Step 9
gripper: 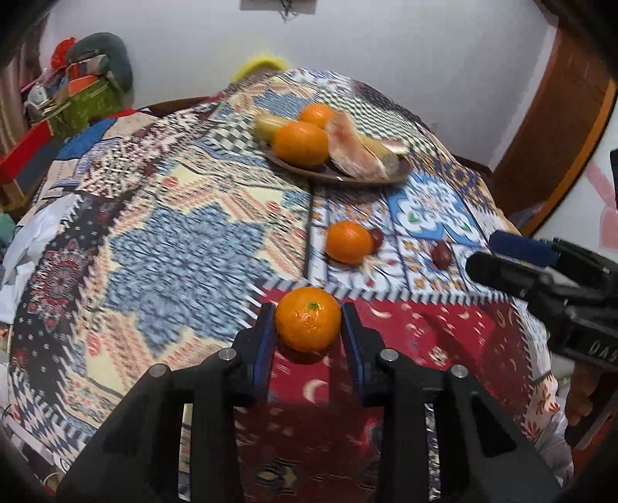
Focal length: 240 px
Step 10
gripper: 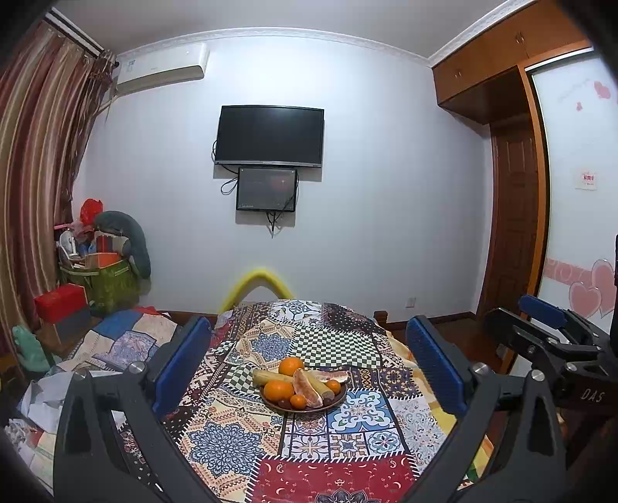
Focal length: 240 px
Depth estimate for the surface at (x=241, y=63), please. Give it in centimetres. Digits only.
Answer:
137.7
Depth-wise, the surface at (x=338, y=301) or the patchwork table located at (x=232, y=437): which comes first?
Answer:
patchwork table located at (x=232, y=437)
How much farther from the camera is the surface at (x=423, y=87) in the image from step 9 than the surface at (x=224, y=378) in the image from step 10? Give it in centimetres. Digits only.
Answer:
73.0
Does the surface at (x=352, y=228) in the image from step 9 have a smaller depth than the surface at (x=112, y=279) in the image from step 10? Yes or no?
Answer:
Yes
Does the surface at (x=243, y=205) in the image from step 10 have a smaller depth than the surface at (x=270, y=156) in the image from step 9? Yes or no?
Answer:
No
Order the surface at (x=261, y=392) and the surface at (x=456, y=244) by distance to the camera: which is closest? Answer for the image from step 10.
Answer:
surface at (x=261, y=392)
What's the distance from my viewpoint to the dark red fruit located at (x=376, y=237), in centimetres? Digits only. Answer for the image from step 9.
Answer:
19.7
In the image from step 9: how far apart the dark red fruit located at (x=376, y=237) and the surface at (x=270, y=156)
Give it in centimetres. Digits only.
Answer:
14.5
